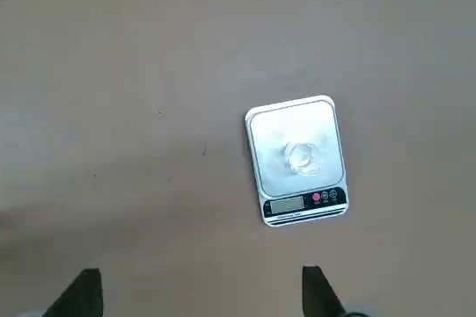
To point right at the scale at [294, 135], I need to shift 120 mm right and 32 mm up.
